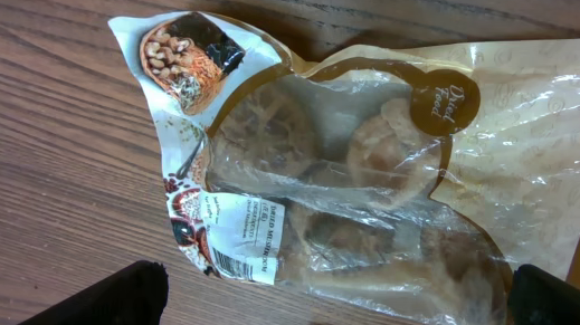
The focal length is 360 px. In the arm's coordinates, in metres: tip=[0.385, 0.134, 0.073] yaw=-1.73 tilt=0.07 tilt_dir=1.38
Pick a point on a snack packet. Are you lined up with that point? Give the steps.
Snack packet: pixel (382, 172)
Spot straight below the gripper: (348, 186)
Offset right in the picture: about 0.012 m
Offset up in the picture: about 0.008 m
Picture right, in the arm's axes = (cos(yaw), sin(yaw)) = (cos(-1.73), sin(-1.73)) = (-0.159, -0.987)
Picture up, in the arm's axes = (-sin(yaw), cos(yaw)) = (0.987, -0.159)
Move = offset right * picture right + offset up * picture up = 0.012 * (-0.159, -0.987) + 0.008 * (0.987, -0.159) = (0.006, -0.013) m
Goal = tip + move = (0.385, 0.134) + (0.006, -0.013) = (0.391, 0.121) m
Distance to move = sqrt(0.006^2 + (-0.013)^2) = 0.014 m
Lined up (within 0.02 m)? 0.014 < 0.02, so yes
